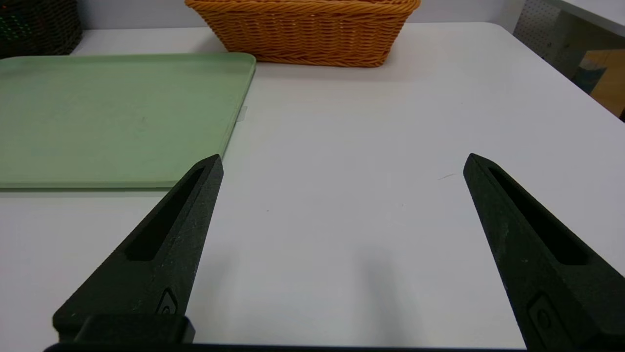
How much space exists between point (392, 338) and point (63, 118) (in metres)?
0.402

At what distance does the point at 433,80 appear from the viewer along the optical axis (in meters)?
0.399

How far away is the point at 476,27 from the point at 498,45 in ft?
0.273

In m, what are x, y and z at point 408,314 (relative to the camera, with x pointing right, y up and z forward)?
(0.055, -0.080, 0.185)

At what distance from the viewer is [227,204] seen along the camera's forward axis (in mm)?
253

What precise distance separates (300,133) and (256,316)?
18.7cm

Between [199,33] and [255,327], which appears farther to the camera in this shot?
[199,33]

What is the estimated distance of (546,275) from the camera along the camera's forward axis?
0.072m

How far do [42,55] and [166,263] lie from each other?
22.43 inches

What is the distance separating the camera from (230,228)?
0.775ft

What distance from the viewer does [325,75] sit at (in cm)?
41.6

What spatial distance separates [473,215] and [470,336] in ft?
0.303

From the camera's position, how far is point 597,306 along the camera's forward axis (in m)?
0.061

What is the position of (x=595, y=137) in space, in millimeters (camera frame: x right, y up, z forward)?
(271, 39, 303)

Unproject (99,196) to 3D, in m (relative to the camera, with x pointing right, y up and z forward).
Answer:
(-0.181, -0.016, 0.263)

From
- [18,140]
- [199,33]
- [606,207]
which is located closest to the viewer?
[606,207]

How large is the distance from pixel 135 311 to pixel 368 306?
0.503ft

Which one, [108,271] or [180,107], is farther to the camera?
[180,107]

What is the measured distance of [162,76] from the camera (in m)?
0.422

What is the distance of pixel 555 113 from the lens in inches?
13.21

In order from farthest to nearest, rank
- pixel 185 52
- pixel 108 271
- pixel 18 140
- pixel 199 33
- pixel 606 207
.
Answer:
pixel 199 33 > pixel 185 52 > pixel 18 140 > pixel 606 207 > pixel 108 271

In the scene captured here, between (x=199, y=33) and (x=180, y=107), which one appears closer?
(x=180, y=107)

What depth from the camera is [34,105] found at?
0.373 metres
